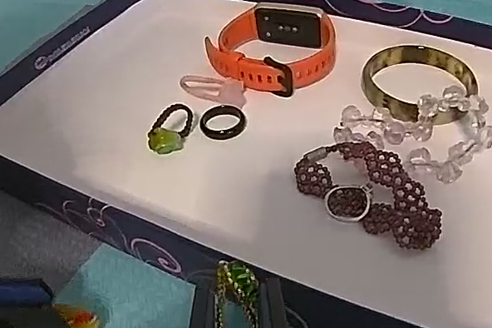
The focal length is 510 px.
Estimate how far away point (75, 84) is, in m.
0.290
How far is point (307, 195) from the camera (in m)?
0.212
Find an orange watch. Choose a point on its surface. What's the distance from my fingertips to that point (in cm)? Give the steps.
Where the fingertips would meet: pixel (236, 314), depth ≈ 12.9 cm
Orange watch: pixel (305, 27), depth ≈ 28.4 cm
Forward = object depth - fingertip depth = 28.4 - 12.9 = 15.5 cm
Right of the fingertips ≈ 4.1 cm
Down from the fingertips ≈ -12.1 cm
Distance = √(forward² + right² + down²) = √(15.5² + 4.1² + (-12.1)²) = 20.1 cm
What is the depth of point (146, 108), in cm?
26.8
